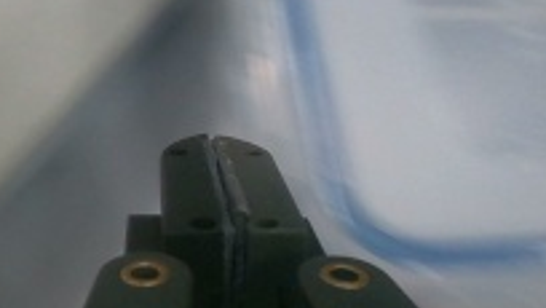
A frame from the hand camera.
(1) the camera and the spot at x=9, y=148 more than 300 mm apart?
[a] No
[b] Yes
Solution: [a]
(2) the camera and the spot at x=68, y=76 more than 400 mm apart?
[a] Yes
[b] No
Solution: [b]
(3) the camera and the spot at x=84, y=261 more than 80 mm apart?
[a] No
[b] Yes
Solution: [b]
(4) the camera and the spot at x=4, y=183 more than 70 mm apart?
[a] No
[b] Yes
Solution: [b]
